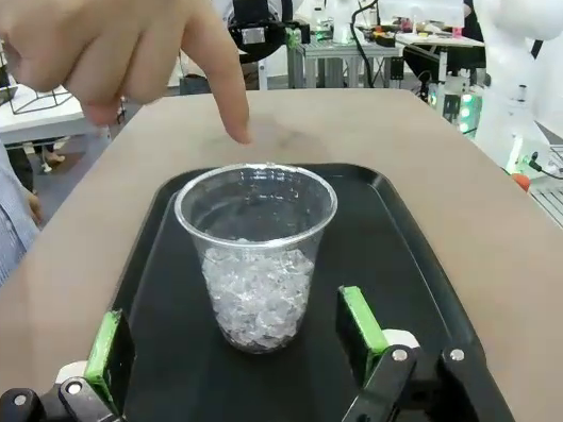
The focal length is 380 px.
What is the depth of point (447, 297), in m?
0.268
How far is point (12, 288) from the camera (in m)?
0.321
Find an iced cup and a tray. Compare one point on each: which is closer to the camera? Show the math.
Iced cup: pixel (257, 218), depth ≈ 26.0 cm
Tray: pixel (195, 386), depth ≈ 23.4 cm
Comparison: 23.4 < 26.0
Closer to the camera: tray
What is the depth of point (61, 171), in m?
2.732
